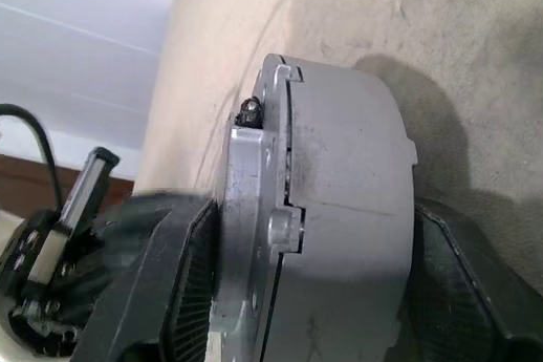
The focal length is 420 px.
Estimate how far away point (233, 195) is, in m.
0.087
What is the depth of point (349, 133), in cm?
8.5
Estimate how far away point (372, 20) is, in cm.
14.2
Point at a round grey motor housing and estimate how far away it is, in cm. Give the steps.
Pixel: (318, 203)
Edge pixels: (221, 233), (411, 248)
Size in the image = sqrt((411 - 221)^2 + (248 - 233)^2) = 191 px
True size: about 3.8 cm
Distance from the camera = focal length * true size / size in the image = 420 * 3.8 / 191 = 8.4 cm
